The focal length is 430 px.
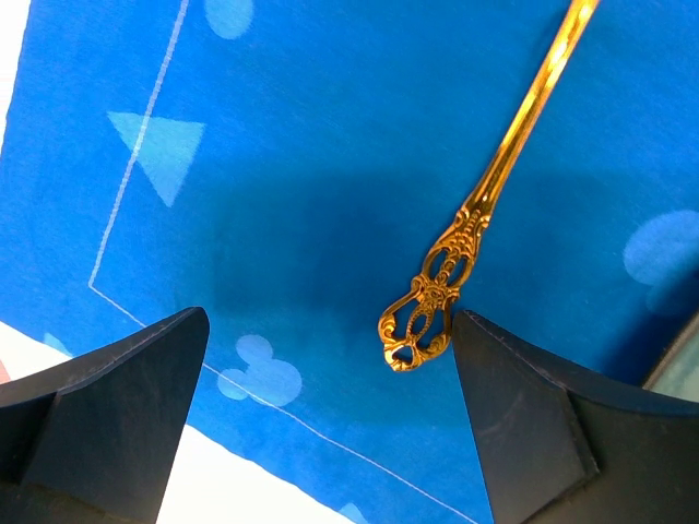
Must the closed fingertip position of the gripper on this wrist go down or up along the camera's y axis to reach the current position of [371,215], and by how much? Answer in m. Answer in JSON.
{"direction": "up", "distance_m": 0.034}

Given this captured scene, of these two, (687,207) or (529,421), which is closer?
(529,421)

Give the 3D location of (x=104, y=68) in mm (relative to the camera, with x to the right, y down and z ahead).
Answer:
(-75, -63, 132)

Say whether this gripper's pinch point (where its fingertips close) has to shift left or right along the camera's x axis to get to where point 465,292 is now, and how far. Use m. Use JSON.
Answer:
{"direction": "right", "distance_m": 0.046}

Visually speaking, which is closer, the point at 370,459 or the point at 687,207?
the point at 687,207

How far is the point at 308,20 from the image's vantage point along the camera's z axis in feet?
0.379

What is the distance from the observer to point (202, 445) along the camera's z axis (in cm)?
20.3

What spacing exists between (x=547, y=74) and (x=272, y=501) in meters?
0.215

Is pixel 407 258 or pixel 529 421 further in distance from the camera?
pixel 407 258

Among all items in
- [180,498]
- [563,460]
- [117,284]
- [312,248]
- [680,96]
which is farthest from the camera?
[180,498]

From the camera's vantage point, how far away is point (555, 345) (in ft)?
0.471

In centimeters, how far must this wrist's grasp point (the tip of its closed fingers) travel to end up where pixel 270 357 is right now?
3.6

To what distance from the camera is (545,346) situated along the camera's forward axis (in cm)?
14.4

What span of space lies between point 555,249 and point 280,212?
0.287 feet

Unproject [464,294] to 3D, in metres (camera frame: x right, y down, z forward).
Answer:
(0.040, 0.008, 0.142)

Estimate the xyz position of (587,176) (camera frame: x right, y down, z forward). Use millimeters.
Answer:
(68, -26, 120)

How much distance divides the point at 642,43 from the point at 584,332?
0.278ft

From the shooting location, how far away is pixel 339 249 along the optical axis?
14.3 centimetres

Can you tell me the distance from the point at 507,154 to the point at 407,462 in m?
0.130

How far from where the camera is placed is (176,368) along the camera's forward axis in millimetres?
124

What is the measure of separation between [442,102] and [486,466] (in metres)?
0.101

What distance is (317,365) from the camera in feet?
0.546

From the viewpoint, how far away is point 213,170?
13.9cm

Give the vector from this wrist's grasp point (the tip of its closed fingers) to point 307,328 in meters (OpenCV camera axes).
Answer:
(-0.009, 0.005, 0.010)

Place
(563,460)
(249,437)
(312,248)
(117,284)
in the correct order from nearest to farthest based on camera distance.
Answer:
(563,460) < (312,248) < (117,284) < (249,437)

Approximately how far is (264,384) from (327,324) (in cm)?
4.2

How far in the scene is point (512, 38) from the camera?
109 millimetres
